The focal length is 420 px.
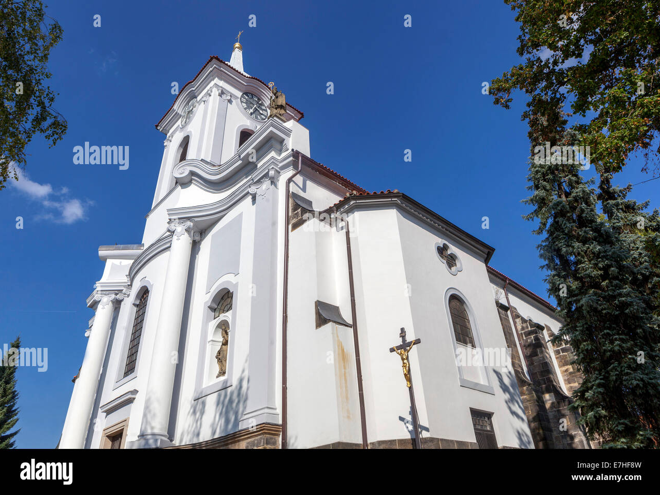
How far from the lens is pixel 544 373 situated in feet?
48.0

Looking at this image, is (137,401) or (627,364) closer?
(627,364)

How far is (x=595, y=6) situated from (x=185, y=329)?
1269cm

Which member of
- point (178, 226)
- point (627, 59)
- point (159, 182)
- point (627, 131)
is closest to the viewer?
point (627, 131)

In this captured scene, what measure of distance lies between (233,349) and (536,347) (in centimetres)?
1144

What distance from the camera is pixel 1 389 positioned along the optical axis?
104 feet

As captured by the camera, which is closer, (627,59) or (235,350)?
(627,59)

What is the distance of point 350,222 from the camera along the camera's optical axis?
1216 cm

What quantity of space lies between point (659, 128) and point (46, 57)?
12.3m

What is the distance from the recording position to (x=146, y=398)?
36.8 ft

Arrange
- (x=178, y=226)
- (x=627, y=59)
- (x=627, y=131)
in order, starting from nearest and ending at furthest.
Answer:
1. (x=627, y=131)
2. (x=627, y=59)
3. (x=178, y=226)

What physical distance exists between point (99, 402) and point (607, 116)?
17.6m

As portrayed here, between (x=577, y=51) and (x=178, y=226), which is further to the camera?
(x=178, y=226)

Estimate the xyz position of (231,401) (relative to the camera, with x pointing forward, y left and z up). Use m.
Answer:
(10.29, 2.44, -3.81)

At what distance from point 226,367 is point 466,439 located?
6.33m

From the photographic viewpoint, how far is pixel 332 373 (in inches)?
380

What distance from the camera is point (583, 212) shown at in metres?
11.7

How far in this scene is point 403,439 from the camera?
29.7 ft

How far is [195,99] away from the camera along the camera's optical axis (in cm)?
2070

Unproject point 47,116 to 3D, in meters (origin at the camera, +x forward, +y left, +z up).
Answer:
(9.60, 6.52, 3.02)

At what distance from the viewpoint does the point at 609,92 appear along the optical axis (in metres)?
6.70

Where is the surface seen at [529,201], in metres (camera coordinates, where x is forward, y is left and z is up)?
(12.62, -6.07, 1.39)

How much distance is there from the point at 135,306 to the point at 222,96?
1033 cm
